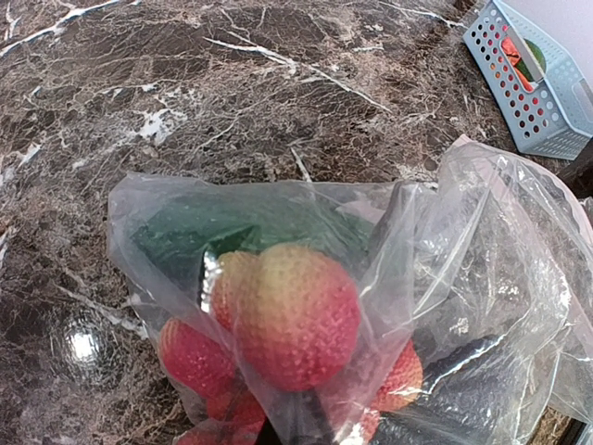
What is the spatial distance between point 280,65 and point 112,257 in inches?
7.47

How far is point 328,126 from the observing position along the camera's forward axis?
231 mm

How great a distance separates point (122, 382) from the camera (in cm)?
14.3

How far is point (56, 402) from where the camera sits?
12.6cm

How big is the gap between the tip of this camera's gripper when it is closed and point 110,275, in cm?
12.4

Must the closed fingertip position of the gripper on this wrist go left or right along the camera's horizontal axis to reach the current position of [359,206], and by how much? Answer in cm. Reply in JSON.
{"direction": "right", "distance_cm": 4.5}

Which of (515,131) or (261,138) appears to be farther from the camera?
(515,131)

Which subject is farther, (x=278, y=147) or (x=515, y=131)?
(x=515, y=131)

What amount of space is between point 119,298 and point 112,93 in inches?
5.53

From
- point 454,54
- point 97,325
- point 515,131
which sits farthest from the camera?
point 454,54

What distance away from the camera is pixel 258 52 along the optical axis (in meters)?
0.234

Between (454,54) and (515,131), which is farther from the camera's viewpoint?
(454,54)

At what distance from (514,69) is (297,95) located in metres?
0.284

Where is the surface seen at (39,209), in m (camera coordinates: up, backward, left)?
(0.009, -0.154, 0.153)

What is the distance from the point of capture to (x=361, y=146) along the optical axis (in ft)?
0.769

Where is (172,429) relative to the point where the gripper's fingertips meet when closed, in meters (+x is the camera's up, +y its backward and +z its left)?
(-0.060, -0.051, 0.067)

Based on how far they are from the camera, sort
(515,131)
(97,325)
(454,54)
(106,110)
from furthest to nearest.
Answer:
(454,54)
(515,131)
(106,110)
(97,325)

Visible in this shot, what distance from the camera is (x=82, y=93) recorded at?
0.181 meters

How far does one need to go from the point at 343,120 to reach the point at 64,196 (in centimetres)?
20.6

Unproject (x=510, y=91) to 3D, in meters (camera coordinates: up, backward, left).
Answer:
(0.162, -0.301, -0.272)

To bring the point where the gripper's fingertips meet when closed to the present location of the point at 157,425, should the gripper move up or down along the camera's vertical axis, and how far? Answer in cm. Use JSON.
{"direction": "down", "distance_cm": 5.8}

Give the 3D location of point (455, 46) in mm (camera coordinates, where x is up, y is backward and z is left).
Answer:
(238, -342, -225)

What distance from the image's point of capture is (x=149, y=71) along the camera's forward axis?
0.660ft

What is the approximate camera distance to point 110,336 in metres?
0.149

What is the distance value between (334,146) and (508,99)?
10.60 inches

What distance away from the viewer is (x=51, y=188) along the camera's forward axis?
0.524ft

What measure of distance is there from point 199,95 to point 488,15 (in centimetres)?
37.7
